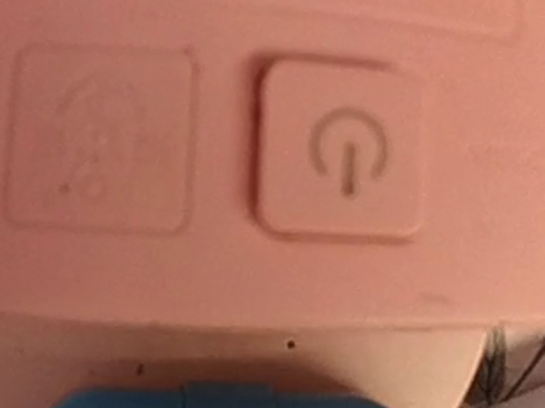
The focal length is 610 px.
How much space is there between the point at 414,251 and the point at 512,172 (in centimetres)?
1.1

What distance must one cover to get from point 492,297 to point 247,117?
0.025m

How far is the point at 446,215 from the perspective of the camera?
4.6 cm

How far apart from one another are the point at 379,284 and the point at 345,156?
1.0cm

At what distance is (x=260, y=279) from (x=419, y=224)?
13mm

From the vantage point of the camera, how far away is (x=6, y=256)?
43 mm

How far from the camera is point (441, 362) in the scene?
79 mm

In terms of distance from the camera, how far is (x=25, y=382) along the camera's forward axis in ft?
0.234

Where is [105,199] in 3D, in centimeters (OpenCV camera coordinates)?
(-1.2, 0.0, 4.4)

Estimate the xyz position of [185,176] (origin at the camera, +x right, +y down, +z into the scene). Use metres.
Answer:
(-0.006, -0.002, 0.044)

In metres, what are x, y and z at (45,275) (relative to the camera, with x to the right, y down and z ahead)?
(-0.017, 0.006, 0.043)

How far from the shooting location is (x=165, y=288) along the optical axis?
0.044m

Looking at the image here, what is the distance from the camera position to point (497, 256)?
47 mm

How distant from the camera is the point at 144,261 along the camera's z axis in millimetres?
44

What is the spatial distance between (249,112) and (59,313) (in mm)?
21

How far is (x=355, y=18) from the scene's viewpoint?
0.146 ft

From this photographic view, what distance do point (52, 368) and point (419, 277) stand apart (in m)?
0.049

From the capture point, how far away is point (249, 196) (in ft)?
0.146
